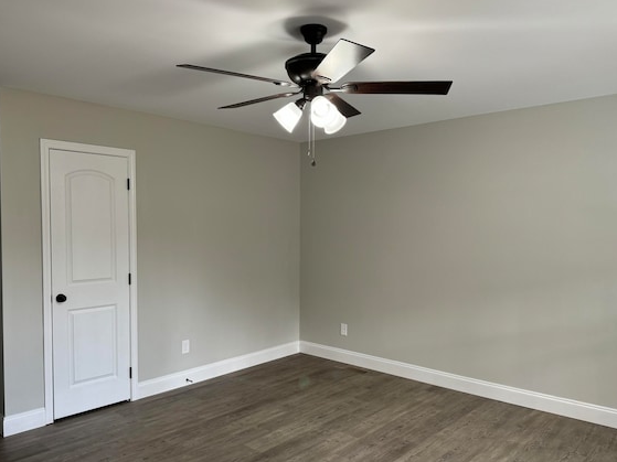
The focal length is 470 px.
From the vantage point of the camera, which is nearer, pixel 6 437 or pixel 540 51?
pixel 540 51

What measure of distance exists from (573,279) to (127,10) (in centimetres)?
351

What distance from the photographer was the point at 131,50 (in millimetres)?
2595

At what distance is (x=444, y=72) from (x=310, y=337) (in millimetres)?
3416

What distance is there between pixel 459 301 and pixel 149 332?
278cm

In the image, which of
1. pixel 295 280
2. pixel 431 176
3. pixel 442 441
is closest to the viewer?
pixel 442 441

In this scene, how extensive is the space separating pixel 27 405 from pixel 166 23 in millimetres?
2862

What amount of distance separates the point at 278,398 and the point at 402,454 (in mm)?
1320

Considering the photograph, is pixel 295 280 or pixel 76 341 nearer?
pixel 76 341

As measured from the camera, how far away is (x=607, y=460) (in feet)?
9.65

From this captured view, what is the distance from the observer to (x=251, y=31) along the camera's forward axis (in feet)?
7.69

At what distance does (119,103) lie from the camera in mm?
3737

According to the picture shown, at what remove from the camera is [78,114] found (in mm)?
3668

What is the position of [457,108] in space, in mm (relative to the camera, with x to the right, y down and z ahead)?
(1223, -1003, 3877)

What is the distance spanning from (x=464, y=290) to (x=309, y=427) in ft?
6.01

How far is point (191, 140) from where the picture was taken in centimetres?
442

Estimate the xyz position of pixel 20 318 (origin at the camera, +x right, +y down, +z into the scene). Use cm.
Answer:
(-206, 63, 337)

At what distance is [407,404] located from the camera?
3900 millimetres

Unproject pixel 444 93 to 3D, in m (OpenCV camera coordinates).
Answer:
(0.66, -0.66, 2.28)

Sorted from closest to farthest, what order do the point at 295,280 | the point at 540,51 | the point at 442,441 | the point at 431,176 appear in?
1. the point at 540,51
2. the point at 442,441
3. the point at 431,176
4. the point at 295,280

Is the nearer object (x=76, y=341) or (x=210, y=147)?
(x=76, y=341)

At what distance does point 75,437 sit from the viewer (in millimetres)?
3284

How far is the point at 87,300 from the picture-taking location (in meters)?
3.72
